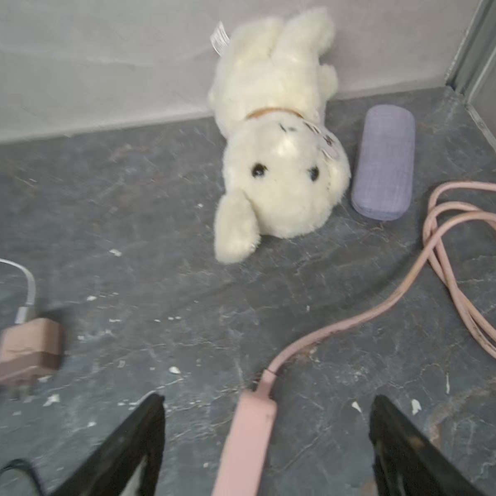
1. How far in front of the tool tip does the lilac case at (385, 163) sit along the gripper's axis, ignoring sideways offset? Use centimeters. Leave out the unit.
25.3
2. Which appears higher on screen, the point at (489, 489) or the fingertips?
the fingertips
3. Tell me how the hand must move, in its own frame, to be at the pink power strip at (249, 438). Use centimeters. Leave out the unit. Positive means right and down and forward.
-1.6, 10.9, 5.5
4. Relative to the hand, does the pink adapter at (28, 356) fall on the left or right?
left
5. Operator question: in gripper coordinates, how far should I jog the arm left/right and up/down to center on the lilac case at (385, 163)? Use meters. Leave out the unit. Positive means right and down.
0.124, -0.029
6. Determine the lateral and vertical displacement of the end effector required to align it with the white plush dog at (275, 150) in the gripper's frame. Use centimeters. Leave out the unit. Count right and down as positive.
0.2, -5.0
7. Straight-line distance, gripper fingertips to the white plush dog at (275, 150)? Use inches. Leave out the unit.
8.1
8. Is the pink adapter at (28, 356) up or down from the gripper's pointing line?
down
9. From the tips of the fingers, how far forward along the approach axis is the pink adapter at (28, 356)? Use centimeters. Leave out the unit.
11.6
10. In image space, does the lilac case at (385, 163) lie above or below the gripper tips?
above
